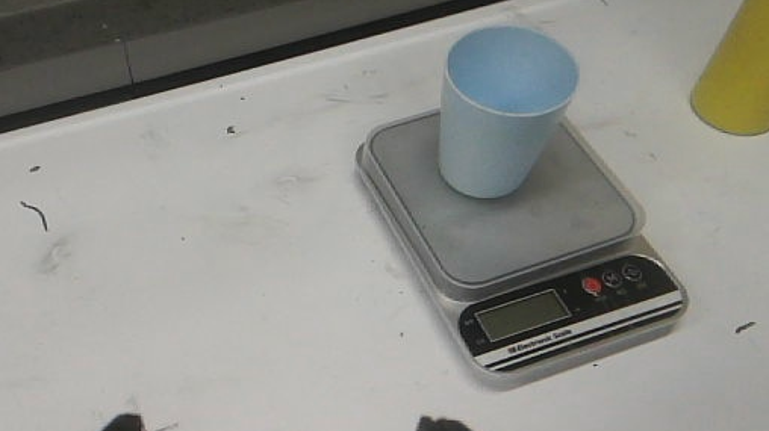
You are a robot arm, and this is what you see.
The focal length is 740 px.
Question: Does nudging the pale blue cup on its right side, as the camera sees it, move it farther or closer, relative to the yellow bottle at (x=734, y=86)?
Answer: farther

Question: With only rightward moves allowed in the camera's view, which of the pale blue cup or the yellow bottle at (x=734, y=86) should be moved to close the gap between them?
Answer: the pale blue cup

Question: If someone blew on the scale at (x=542, y=279) from the side facing away from the middle of the photo, which way would it drift in the image, left or right?
Answer: left

